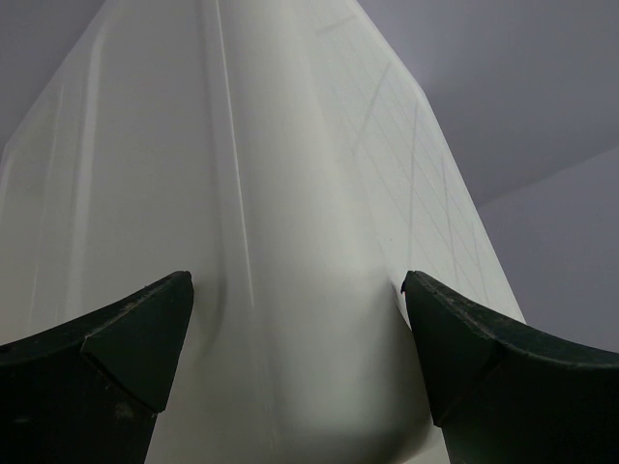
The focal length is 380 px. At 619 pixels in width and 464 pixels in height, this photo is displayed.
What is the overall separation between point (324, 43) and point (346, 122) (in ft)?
0.20

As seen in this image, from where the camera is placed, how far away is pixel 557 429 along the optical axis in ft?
0.20

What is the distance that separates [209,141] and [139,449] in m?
0.12

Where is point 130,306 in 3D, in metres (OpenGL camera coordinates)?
(-0.050, -0.019, -0.104)

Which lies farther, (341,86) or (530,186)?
(530,186)

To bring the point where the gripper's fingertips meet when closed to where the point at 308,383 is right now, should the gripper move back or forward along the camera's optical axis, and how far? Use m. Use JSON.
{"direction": "back", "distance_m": 0.036}

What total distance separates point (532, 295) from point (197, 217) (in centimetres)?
74.6

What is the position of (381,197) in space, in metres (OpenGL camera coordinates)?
(0.033, 0.019, -0.181)

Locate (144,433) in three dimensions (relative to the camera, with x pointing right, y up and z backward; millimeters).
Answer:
(-48, -56, -107)

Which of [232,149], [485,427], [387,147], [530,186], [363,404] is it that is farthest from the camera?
[530,186]

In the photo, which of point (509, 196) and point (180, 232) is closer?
point (180, 232)

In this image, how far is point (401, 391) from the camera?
4.72 inches

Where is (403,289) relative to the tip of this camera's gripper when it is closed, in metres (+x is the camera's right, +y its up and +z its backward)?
(0.042, -0.005, -0.001)

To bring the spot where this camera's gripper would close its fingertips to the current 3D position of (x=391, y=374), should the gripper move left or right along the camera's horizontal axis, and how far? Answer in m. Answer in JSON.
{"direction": "right", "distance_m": 0.031}

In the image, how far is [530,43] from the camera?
1.446 feet

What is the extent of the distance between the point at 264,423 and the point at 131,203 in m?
0.14

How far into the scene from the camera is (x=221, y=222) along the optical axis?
15.0 cm

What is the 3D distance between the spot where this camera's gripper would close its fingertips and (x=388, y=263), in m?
0.04

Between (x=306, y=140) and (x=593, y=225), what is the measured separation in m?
0.73

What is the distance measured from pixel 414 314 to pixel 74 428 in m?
0.11

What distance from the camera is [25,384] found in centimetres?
6.4

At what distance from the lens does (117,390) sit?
0.09 meters

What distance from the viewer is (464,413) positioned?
0.09m

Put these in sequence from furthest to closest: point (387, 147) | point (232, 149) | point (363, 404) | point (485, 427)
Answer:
point (387, 147)
point (232, 149)
point (363, 404)
point (485, 427)

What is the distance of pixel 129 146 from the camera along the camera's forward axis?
220 mm

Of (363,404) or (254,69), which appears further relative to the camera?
(254,69)

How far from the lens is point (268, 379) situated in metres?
0.12
